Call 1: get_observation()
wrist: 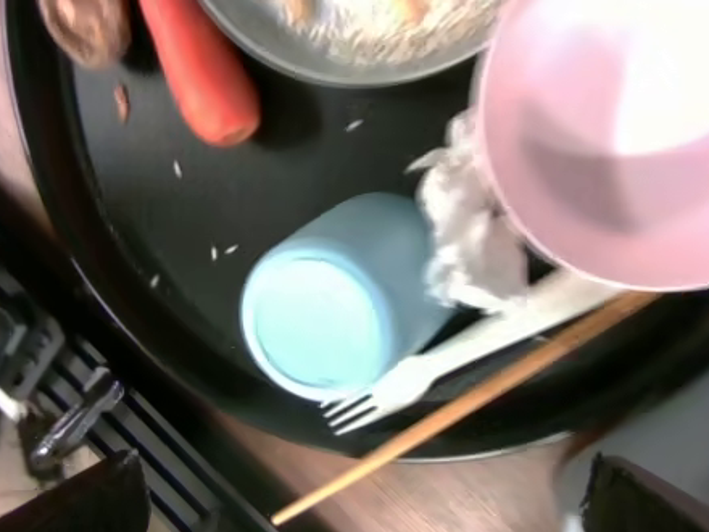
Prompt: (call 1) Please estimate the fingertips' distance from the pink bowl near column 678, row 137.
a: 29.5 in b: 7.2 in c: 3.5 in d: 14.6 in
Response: b: 7.2 in

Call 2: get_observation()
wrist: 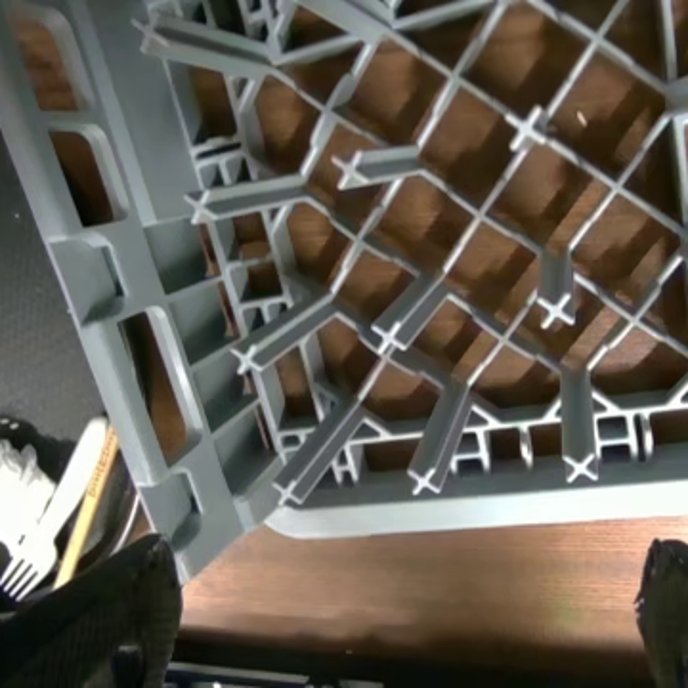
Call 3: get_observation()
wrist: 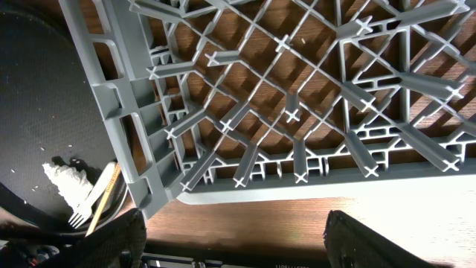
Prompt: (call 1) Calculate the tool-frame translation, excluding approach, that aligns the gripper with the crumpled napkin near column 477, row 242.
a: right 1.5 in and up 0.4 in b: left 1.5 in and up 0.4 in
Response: a: right 1.5 in and up 0.4 in

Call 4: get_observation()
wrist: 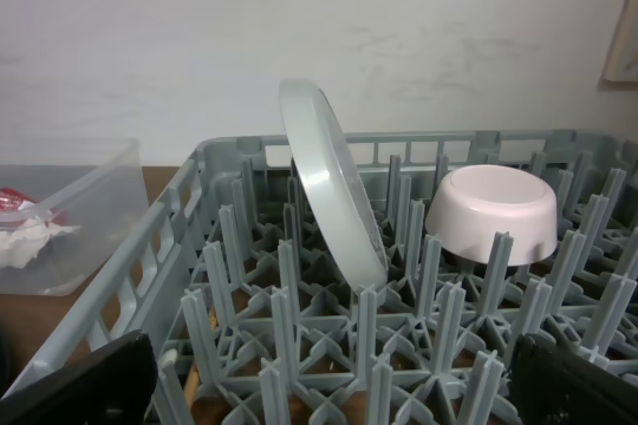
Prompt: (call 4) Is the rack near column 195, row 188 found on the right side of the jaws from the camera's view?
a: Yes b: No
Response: b: No

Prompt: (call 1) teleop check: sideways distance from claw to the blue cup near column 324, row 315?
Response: left 0.6 in

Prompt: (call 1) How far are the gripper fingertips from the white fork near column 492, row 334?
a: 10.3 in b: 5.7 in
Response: b: 5.7 in

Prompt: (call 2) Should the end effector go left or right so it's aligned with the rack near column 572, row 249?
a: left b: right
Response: b: right

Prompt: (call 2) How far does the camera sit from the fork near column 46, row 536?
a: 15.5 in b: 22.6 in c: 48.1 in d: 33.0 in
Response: a: 15.5 in

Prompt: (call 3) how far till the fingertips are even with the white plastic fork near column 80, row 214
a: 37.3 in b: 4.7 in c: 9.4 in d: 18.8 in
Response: c: 9.4 in

